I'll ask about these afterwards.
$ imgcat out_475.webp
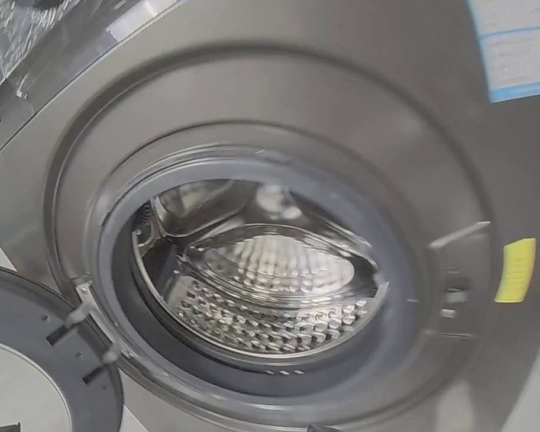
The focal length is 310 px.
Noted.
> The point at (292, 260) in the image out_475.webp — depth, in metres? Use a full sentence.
The depth of the point at (292, 260) in the image out_475.webp is 0.582 metres.
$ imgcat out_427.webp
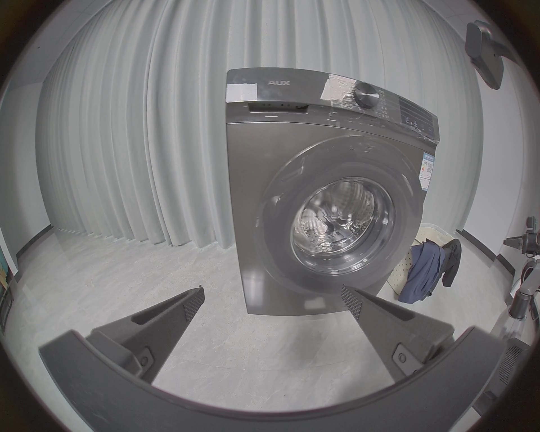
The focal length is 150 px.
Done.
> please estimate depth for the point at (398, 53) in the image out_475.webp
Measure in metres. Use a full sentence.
Judging by eye, the point at (398, 53) in the image out_475.webp is 0.177 metres from the camera.
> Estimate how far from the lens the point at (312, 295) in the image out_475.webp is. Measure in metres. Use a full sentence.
From where the picture was taken, the point at (312, 295) in the image out_475.webp is about 0.548 metres away.
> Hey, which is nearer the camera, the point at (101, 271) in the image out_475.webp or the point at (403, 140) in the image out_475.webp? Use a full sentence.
Looking at the point at (101, 271) in the image out_475.webp and the point at (403, 140) in the image out_475.webp, what sits nearer the lens is the point at (403, 140) in the image out_475.webp.
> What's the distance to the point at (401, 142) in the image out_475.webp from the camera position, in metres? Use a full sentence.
The photo places the point at (401, 142) in the image out_475.webp at a depth of 0.204 metres.
